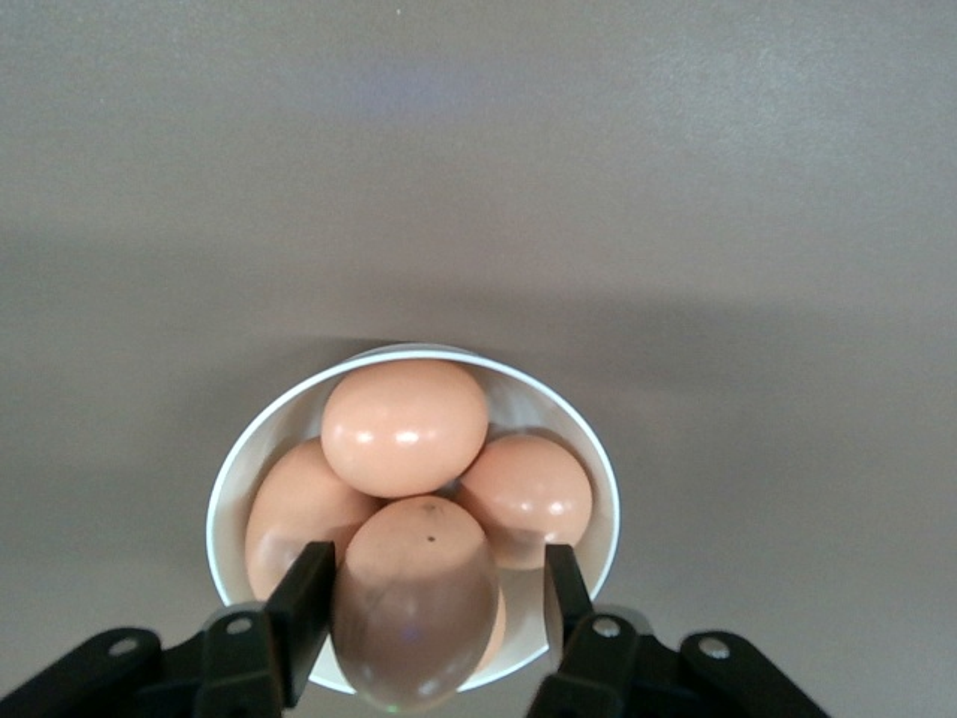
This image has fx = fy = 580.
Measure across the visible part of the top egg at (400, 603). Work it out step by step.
True span ≈ 4.2 cm
Edges: (334, 603), (501, 603)
Apparent span = 501 - 334 = 167 px
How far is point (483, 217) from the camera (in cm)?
18.6
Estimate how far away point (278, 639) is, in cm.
11.9
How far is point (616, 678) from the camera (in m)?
0.10
